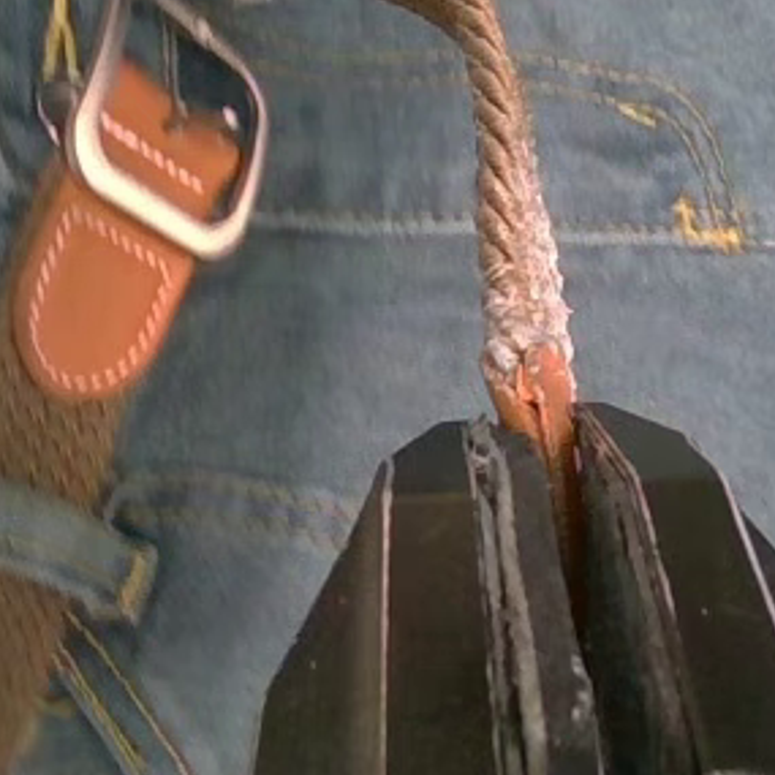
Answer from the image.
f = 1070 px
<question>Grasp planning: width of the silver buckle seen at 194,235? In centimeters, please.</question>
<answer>3.6 cm</answer>
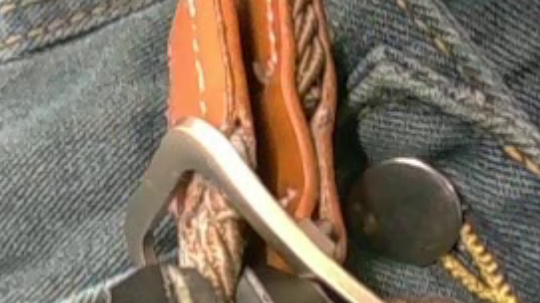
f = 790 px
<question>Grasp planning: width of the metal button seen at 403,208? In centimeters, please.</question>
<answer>1.5 cm</answer>
